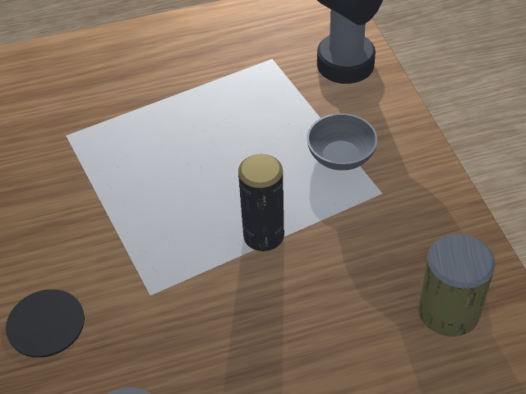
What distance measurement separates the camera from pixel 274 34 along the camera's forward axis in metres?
1.37

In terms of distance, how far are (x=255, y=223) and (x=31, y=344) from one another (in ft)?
0.99

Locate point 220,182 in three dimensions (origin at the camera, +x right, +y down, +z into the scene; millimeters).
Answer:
(-58, -20, 1174)

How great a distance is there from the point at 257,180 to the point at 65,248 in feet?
0.95

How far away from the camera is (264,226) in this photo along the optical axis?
105.1cm

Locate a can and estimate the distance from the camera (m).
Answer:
(455, 284), 0.926 m

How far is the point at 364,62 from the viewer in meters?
1.27

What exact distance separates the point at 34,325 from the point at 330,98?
542 millimetres

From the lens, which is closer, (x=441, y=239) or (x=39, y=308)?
(x=441, y=239)

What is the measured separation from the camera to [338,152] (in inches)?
47.17

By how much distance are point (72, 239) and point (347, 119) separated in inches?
16.23

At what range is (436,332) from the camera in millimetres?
1012

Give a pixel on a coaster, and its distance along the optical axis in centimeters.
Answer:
[45,323], 103.2 centimeters

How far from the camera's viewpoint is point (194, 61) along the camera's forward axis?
1339 mm

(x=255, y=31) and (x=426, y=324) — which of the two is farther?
(x=255, y=31)

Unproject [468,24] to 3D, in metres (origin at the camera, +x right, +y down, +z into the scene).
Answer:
(0.677, -0.571, 2.820)

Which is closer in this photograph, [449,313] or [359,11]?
[449,313]

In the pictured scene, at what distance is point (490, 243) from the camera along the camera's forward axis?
109.4cm

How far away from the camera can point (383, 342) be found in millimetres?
1006
